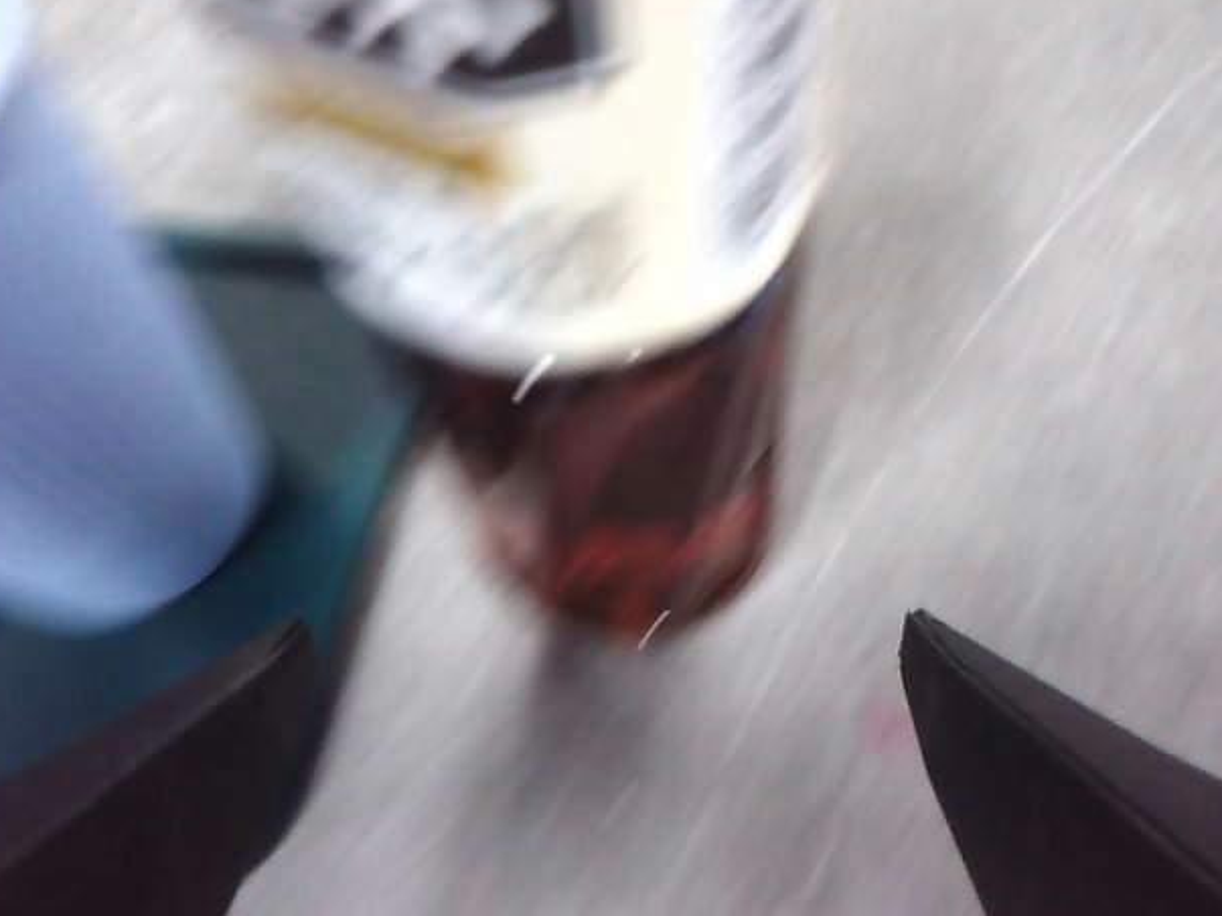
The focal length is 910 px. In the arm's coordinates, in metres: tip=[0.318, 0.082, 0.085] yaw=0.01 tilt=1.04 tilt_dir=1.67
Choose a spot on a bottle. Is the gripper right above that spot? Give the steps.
Bottle: at (621, 471)
Where the gripper would land: (656, 781)
Offset right in the picture ≈ 0.003 m
Offset up in the picture ≈ 0.020 m
Picture right, in the arm's axes = (cos(yaw), sin(yaw)) = (cos(0.01), sin(0.01)) = (1.000, 0.010)
Picture up, in the arm's axes = (-sin(yaw), cos(yaw)) = (-0.010, 1.000)
Move = offset right × picture right + offset up × picture up = 0.003 × (1.000, 0.010) + 0.020 × (-0.010, 1.000) = (0.003, 0.020) m
Target = tip + move = (0.318, 0.082) + (0.003, 0.020) = (0.321, 0.102) m
Length of the move = √(0.003² + 0.020²) = 0.02022 m
Lined up (within 0.02 m)? 0.02022 ≥ 0.02, so no
